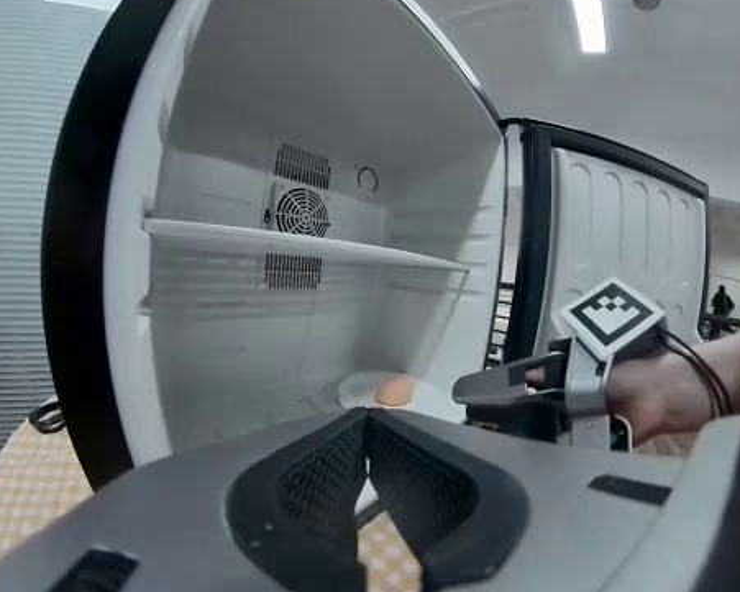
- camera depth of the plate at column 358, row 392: 0.35 m
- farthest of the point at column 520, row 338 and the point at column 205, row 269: The point at column 520, row 338
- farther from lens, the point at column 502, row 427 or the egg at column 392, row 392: The egg at column 392, row 392
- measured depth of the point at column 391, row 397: 0.33 m
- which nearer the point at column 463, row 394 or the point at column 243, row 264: The point at column 463, row 394
